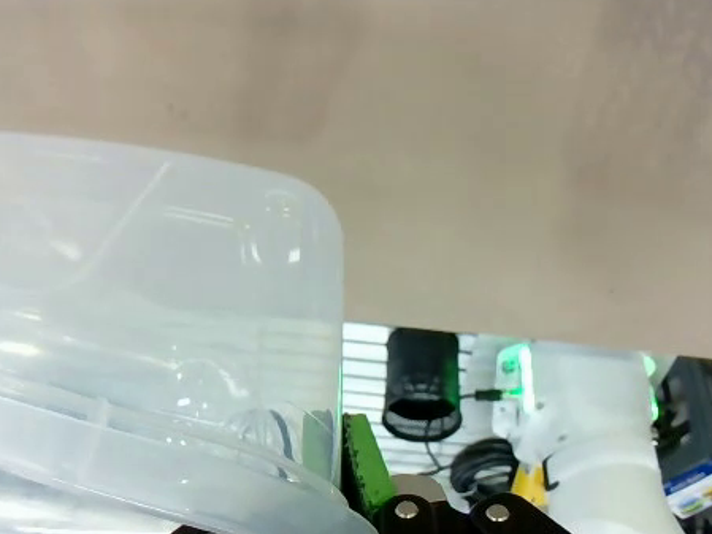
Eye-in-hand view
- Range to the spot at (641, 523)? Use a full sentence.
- The distance from the camera to the spot at (641, 523) comes out to 38.3cm.
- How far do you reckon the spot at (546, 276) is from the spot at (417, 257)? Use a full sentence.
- distance from the spot at (546, 276) to the spot at (417, 257) is roughly 8.5cm
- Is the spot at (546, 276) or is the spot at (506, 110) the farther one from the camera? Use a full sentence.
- Comparing how far the spot at (546, 276) and the spot at (506, 110) are from the camera, the farther is the spot at (546, 276).
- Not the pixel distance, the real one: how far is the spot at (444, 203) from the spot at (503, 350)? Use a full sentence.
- The actual distance between the spot at (444, 203) and the spot at (503, 350) is close to 29.9cm.
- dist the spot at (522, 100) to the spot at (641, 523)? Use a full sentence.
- The actual distance between the spot at (522, 100) and the spot at (641, 523) is close to 33.1cm.
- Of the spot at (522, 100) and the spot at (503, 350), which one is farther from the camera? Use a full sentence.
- Given the spot at (503, 350) and the spot at (522, 100), the farther one from the lens is the spot at (503, 350).
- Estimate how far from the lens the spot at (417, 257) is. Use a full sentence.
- The distance between the lens and the spot at (417, 257) is 36.0cm.
